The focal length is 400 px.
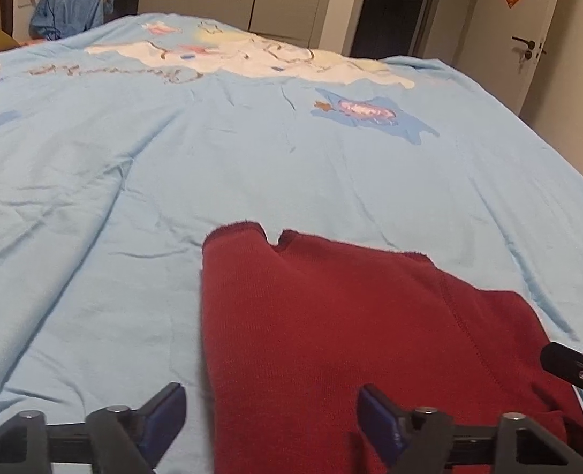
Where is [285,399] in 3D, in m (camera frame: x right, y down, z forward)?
(-0.003, 0.074, 0.173)

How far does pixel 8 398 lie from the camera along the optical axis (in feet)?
0.546

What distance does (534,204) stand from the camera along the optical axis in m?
0.568

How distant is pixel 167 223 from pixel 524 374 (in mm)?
307

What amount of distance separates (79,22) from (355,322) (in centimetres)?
259.0

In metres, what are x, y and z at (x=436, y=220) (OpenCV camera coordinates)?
(0.169, -0.022, 0.450)

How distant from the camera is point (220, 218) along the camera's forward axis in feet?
1.190

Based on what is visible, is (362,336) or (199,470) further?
(362,336)

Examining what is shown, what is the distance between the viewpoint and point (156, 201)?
36.6 cm

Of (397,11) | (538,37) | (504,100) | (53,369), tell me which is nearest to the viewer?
(53,369)

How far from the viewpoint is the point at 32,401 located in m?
0.175

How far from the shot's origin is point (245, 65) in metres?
0.969

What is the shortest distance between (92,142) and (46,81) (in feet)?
1.373

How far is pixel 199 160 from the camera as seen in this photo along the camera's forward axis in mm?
452

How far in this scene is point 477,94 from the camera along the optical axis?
112.2 centimetres

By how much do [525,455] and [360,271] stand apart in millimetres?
202

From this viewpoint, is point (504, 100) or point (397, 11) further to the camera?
point (397, 11)

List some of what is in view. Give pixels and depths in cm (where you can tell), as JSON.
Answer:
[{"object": "light blue duvet", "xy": [53, 226], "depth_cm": 28.9}, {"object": "dark red knitted garment", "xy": [320, 332]}]
